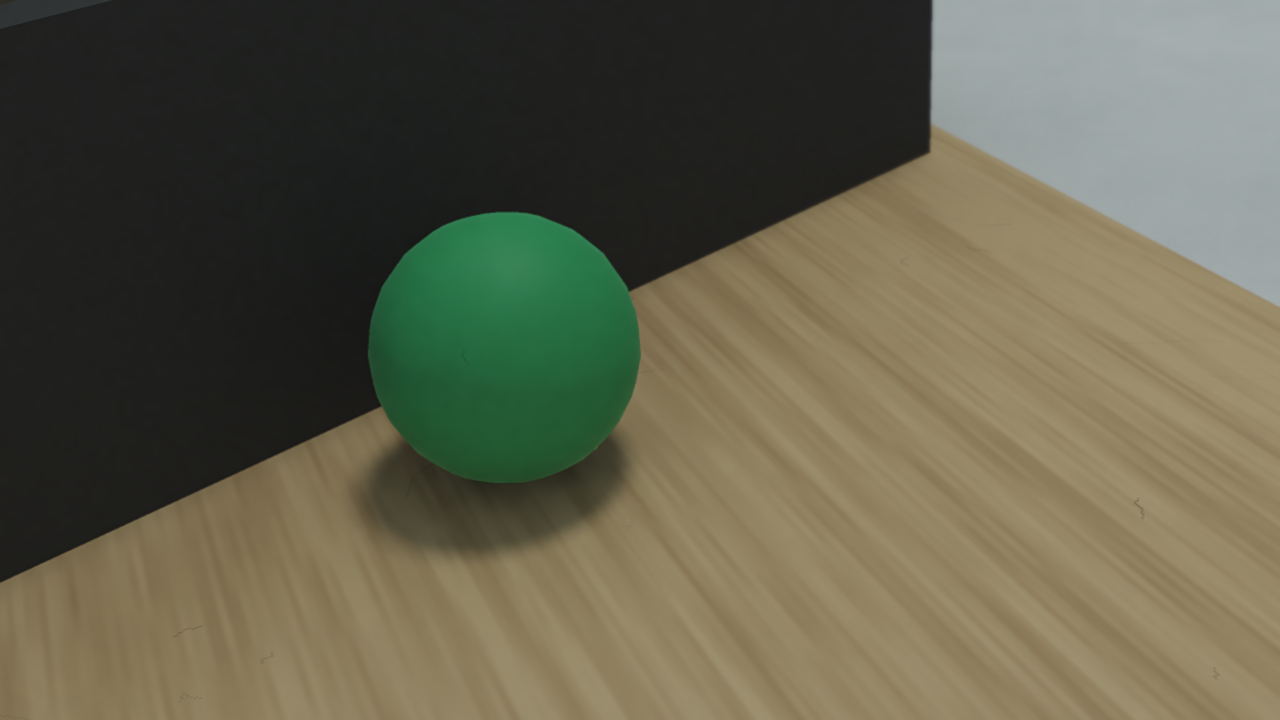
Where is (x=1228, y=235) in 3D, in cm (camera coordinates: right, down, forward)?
(11.0, -2.3, 27.4)

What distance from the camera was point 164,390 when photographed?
0.216 metres

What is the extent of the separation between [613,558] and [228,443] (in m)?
0.066

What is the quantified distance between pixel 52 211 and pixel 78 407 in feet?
0.096

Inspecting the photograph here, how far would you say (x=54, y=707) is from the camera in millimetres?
185

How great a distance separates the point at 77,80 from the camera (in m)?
0.193

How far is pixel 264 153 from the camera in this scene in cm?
21.4

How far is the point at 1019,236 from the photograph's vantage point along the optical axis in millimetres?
280

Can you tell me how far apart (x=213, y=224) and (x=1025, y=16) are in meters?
0.261

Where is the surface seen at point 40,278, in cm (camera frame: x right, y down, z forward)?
(-8.1, -1.1, 19.8)

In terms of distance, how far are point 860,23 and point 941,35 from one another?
10.9cm

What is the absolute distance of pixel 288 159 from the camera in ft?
0.712

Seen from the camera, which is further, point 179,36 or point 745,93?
point 745,93

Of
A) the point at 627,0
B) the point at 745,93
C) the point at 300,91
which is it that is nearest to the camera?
the point at 300,91

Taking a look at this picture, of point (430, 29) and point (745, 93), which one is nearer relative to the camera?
point (430, 29)

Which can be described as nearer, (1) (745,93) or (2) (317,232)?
(2) (317,232)

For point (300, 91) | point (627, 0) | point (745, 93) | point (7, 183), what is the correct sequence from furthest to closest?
point (745, 93) → point (627, 0) → point (300, 91) → point (7, 183)

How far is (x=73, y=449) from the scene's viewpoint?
0.688ft

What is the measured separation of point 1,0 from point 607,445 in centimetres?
11.9

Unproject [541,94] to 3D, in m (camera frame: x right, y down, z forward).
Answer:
(-0.016, -0.044, 0.244)

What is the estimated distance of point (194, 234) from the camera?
0.692ft

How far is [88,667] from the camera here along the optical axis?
191mm
